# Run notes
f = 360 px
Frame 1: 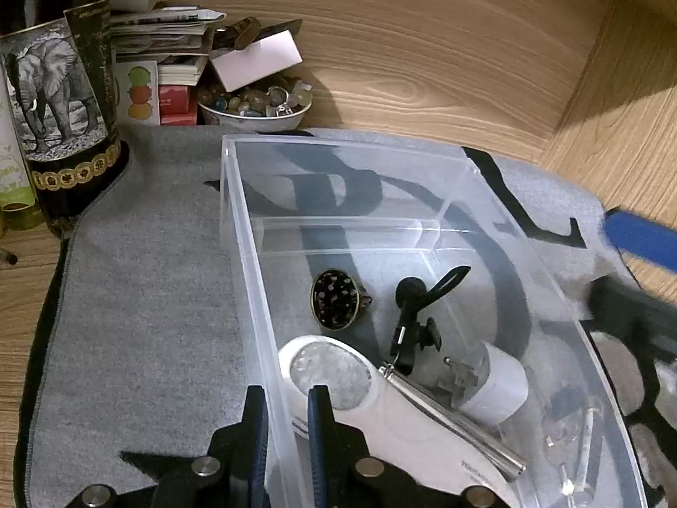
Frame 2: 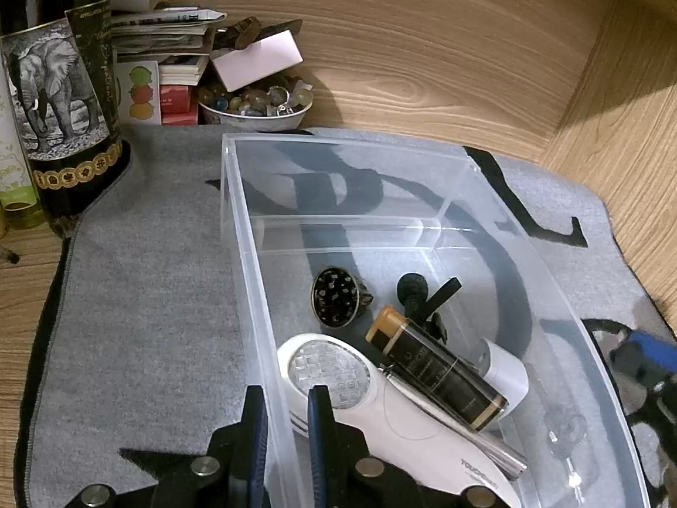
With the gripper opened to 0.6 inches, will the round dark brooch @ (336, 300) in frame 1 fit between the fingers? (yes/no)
no
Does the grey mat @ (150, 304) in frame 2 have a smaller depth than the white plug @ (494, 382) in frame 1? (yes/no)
no
